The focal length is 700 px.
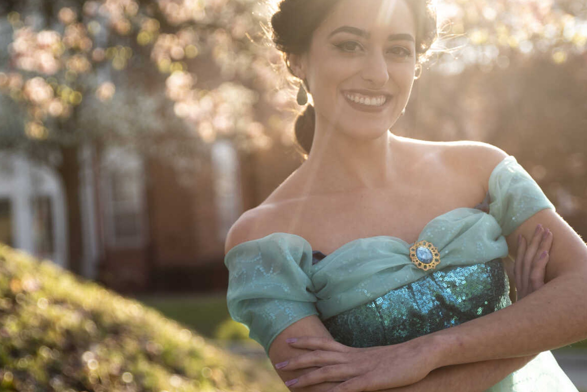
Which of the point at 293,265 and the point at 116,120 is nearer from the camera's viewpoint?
the point at 293,265

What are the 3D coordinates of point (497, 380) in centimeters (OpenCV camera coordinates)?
(60, 54, 205)

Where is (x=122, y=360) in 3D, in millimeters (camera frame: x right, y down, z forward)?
(-1589, 1536, 6424)

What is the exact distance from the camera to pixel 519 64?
51.4 ft

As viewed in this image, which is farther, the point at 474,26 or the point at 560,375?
the point at 474,26

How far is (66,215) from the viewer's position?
63.6ft

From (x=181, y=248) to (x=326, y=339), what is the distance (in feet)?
64.4

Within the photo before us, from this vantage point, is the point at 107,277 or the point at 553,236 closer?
the point at 553,236

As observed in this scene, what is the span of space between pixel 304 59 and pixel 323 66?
16 cm

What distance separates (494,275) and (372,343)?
1.49 ft

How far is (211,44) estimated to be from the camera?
10112 millimetres

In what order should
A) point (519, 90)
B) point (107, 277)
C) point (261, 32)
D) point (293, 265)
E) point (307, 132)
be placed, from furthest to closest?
point (107, 277) → point (519, 90) → point (261, 32) → point (307, 132) → point (293, 265)

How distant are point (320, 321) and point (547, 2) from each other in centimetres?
617

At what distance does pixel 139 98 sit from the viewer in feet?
58.9

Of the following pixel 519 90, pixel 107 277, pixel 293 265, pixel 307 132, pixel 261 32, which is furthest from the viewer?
pixel 107 277

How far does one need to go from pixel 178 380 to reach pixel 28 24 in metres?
7.31

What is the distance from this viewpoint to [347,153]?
7.79 ft

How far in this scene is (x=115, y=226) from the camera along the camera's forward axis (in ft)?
72.2

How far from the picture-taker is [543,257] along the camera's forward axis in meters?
2.16

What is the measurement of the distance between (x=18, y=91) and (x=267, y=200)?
7852mm

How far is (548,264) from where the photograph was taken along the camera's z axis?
7.19 ft

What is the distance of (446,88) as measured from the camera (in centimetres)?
1489

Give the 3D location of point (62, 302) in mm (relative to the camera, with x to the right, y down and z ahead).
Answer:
(-2462, 1139, 7336)
